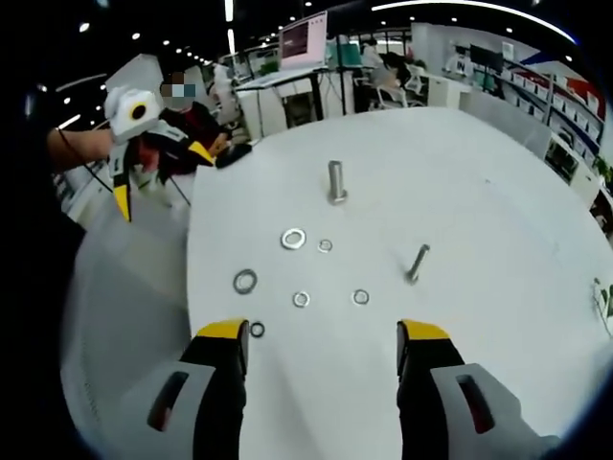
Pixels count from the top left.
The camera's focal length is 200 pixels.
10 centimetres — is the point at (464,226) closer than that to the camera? No
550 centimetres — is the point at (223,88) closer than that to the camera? Yes
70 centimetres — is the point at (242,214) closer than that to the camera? Yes
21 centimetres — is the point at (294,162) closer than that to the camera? No
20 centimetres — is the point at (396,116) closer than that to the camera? No
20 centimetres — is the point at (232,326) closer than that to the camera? Yes
